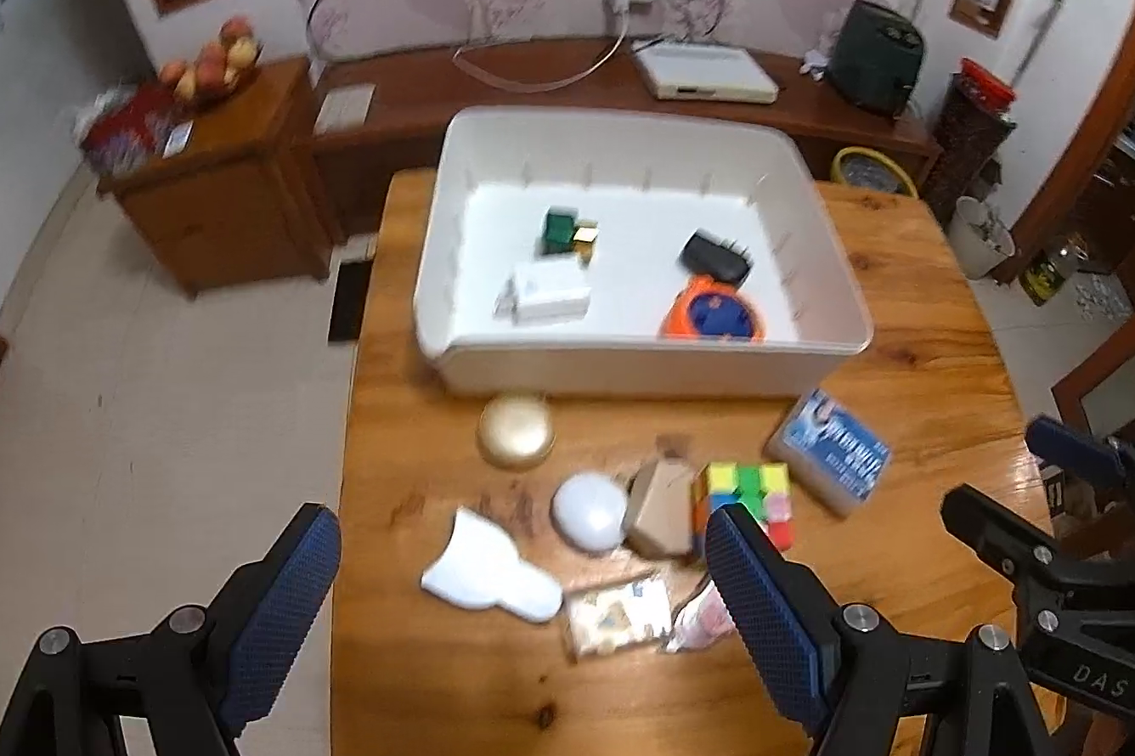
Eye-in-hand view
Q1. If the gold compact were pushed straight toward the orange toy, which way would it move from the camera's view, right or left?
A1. right

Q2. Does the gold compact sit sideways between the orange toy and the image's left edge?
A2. yes

